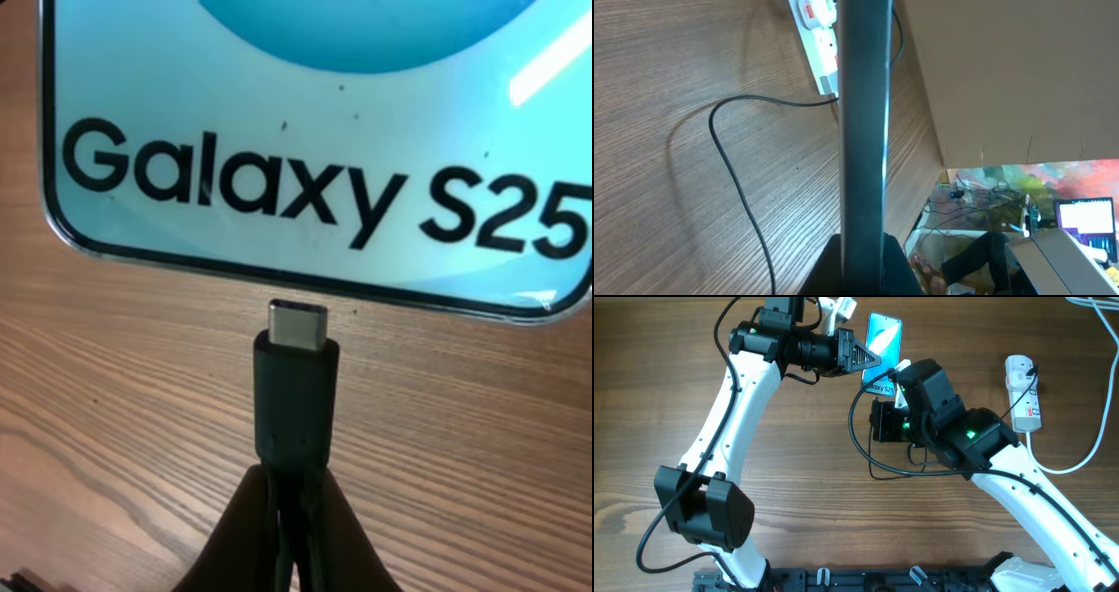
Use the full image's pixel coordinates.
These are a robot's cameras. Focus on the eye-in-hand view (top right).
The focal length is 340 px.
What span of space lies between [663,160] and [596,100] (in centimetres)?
7.5

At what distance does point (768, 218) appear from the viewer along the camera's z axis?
0.43m

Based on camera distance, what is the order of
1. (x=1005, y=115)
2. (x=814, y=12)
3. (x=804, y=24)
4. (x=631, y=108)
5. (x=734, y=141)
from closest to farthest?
(x=631, y=108), (x=734, y=141), (x=814, y=12), (x=804, y=24), (x=1005, y=115)

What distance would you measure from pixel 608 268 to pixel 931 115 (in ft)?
2.52

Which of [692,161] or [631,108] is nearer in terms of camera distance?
[631,108]

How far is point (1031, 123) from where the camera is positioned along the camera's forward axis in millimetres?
799

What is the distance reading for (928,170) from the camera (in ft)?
2.89

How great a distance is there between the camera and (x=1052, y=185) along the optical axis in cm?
225.7

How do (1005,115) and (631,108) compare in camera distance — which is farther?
(1005,115)

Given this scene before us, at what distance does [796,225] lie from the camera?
1.549 feet

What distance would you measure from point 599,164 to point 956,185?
98.03 inches

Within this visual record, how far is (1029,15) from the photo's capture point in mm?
685

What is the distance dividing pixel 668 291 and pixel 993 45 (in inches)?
29.06

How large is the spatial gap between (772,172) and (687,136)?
4.75 inches

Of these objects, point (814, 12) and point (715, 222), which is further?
point (814, 12)

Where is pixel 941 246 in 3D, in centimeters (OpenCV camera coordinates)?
(54.8, 63.0, 220.8)

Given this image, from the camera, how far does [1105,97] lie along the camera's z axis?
0.70 m

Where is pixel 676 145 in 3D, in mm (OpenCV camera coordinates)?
(-177, -3, 339)

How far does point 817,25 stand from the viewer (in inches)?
18.52

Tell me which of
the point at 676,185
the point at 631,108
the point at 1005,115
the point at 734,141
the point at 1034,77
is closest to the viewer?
the point at 631,108

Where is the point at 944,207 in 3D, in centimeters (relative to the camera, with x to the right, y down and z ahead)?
(65.3, 43.7, 252.6)

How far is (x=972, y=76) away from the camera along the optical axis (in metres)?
0.81

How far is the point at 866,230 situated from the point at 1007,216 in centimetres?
247.6
